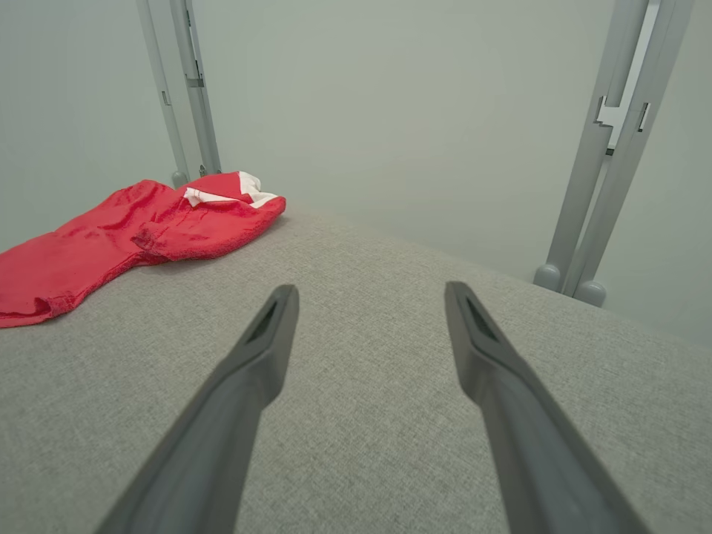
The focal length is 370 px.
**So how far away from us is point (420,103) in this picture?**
Estimated at 66.0 cm.

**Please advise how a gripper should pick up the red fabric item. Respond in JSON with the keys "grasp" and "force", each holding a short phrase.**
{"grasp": "pinch a raised fold of the fabric", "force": "gentle but firm enough to prevent slipping"}

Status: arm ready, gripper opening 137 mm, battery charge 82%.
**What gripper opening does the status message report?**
137 mm

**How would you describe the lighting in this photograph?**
Soft, even and diffuse

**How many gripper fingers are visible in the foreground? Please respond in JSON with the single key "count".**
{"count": 2}

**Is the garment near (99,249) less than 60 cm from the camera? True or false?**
true

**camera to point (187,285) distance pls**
The depth is 32.2 cm.

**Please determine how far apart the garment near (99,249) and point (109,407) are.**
Close to 22.6 cm.

